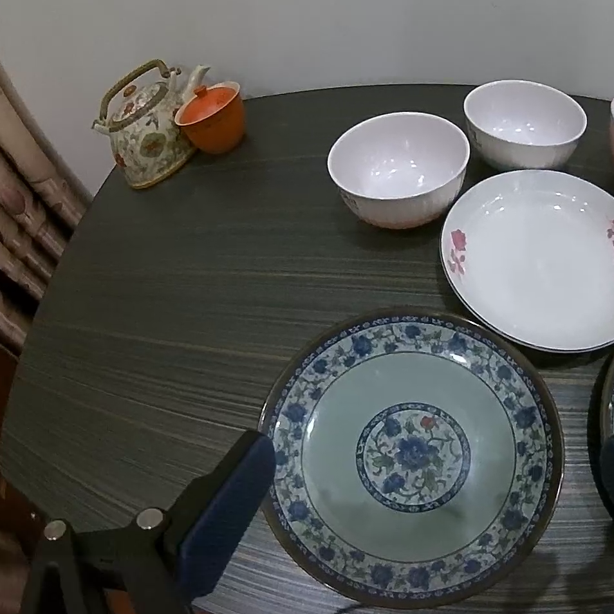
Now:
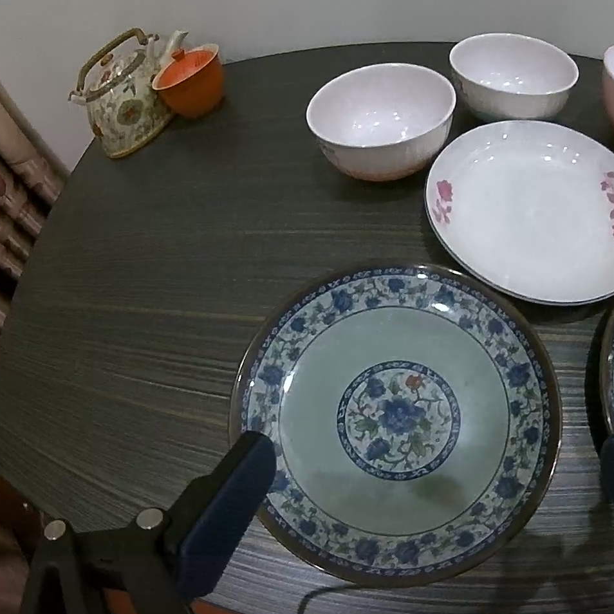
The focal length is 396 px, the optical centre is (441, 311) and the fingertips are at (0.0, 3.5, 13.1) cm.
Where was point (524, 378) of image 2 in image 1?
[530, 420]
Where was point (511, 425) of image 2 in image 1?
[517, 463]
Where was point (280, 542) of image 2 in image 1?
[301, 566]
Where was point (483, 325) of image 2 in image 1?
[493, 371]
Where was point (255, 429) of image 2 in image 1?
[279, 462]
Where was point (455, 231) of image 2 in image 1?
[468, 280]
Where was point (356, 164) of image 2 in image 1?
[375, 213]
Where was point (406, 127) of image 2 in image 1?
[422, 176]
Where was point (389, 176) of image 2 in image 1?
[406, 225]
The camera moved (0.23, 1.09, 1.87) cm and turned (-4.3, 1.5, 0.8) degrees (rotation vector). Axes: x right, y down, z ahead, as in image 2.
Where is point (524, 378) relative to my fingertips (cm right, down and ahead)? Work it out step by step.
Match in image 1: (530, 420)
Lens distortion: small
With the camera's turn undone = (530, 420) rotated by (4.3, -1.5, -0.8) degrees = (519, 387)
Disparity in y = 387 − 378 = 9 px, too small to triangulate
Depth by eye ≈ 22.5 cm
Right of the camera ≈ 4.9 cm
Down from the camera ≈ 3.9 cm
Offset = (right, down, depth) − fingertips = (4.9, 3.9, 22.5) − (0.0, 3.5, 13.1) = (4.9, 0.4, 9.4) cm
Between the fingers? no
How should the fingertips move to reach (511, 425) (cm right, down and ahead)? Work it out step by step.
Match in image 1: (517, 463)
Lens distortion: small
With the camera's turn undone = (517, 463) rotated by (4.3, -1.5, -0.8) degrees = (506, 428)
Disparity in x = 506 − 511 = -5 px, too small to triangulate
Depth by eye ≈ 21.9 cm
Right of the camera ≈ 4.0 cm
Down from the camera ≈ 6.6 cm
Offset = (right, down, depth) − fingertips = (4.0, 6.6, 21.9) − (0.0, 3.5, 13.1) = (4.0, 3.1, 8.8) cm
Between the fingers? no
